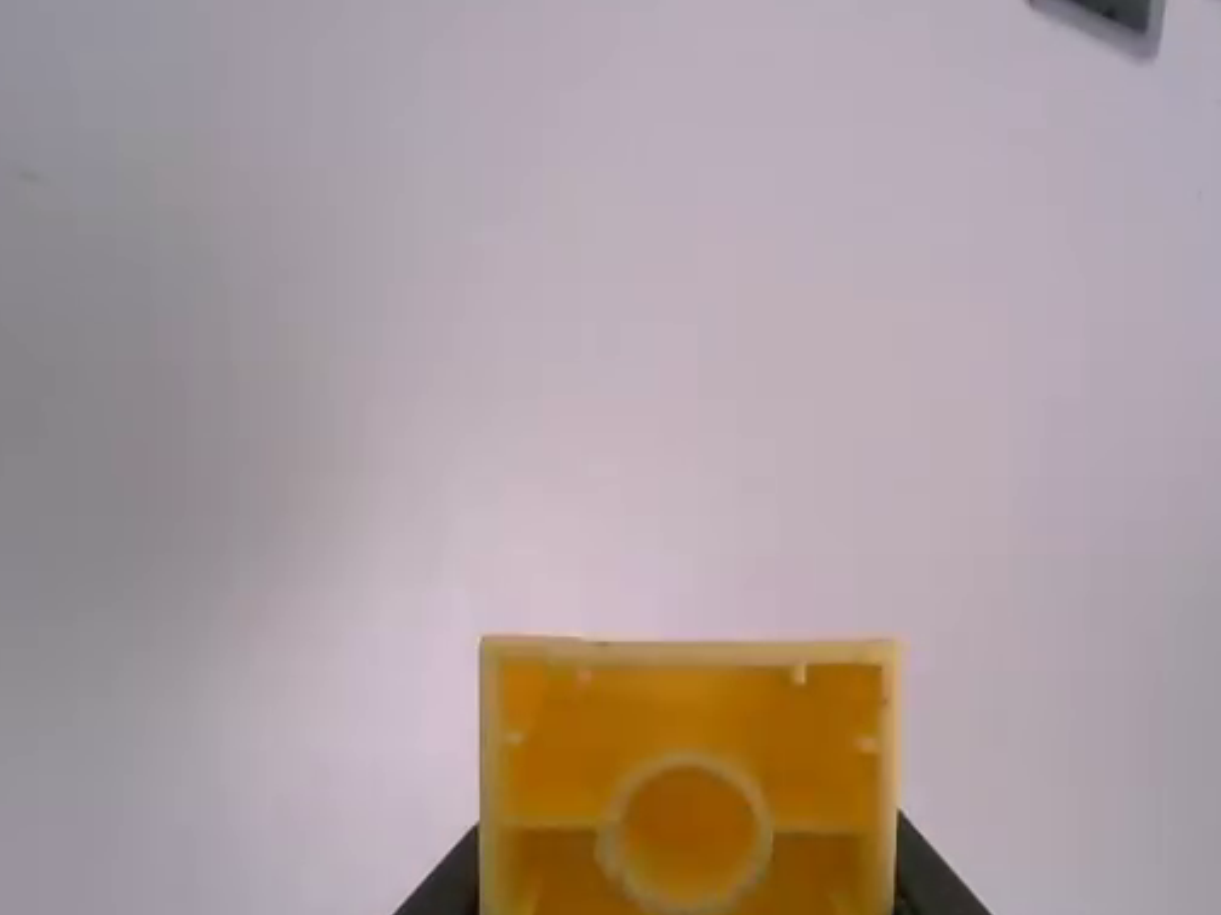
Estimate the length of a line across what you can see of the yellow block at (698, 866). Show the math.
Actual span ≈ 3.3 cm
Edge pixels: (480, 866), (892, 866)
Span in pixels = 892 - 480 = 412 px
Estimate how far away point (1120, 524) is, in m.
0.334
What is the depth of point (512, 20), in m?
0.212
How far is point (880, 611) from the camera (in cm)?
28.4
